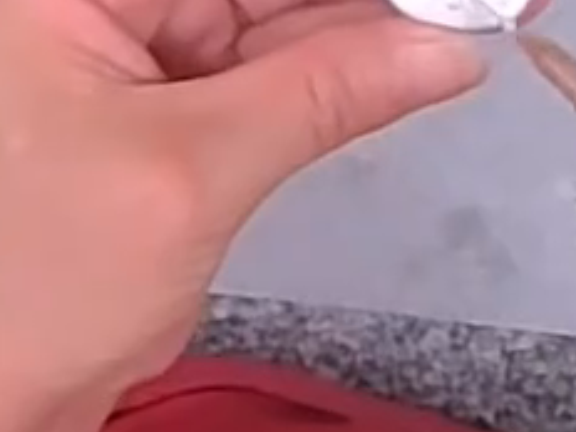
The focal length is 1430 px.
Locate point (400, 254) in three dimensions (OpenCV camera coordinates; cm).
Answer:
(4.9, 1.7, 62.1)

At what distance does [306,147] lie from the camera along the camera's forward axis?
0.239 meters

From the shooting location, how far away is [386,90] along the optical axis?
0.240 metres

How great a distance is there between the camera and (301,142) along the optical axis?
23.8 centimetres

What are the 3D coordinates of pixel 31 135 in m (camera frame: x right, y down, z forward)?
(-0.042, -0.013, 0.235)

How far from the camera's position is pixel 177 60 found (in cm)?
26.2

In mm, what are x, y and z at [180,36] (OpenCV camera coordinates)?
(-20, -33, 261)

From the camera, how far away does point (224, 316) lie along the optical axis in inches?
24.70

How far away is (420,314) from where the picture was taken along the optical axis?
2.033 feet

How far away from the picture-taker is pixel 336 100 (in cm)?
23.8

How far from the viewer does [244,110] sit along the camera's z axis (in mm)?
233

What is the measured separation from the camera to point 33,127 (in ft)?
0.769
